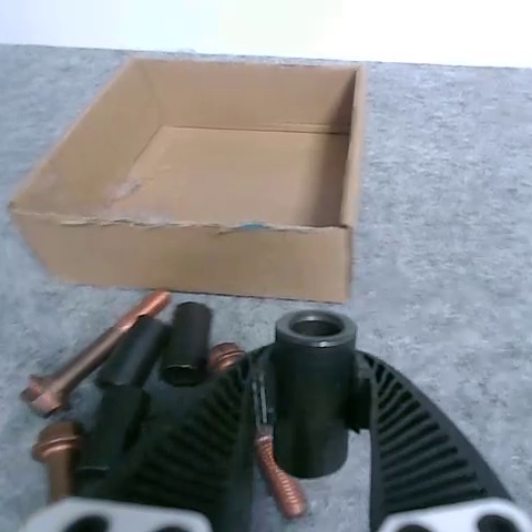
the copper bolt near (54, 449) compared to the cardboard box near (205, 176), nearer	copper bolt
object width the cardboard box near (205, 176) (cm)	15.1
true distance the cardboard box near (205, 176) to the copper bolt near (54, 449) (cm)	18.0
